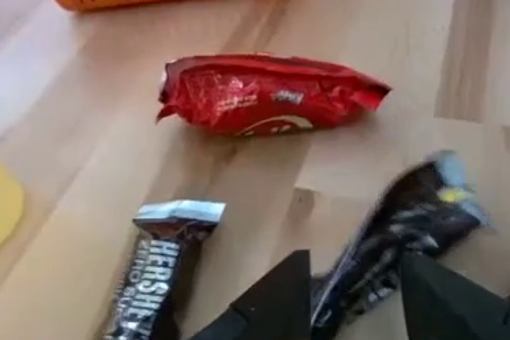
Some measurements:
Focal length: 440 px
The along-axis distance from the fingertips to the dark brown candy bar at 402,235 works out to 2.3 cm.
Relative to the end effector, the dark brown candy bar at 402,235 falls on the right.
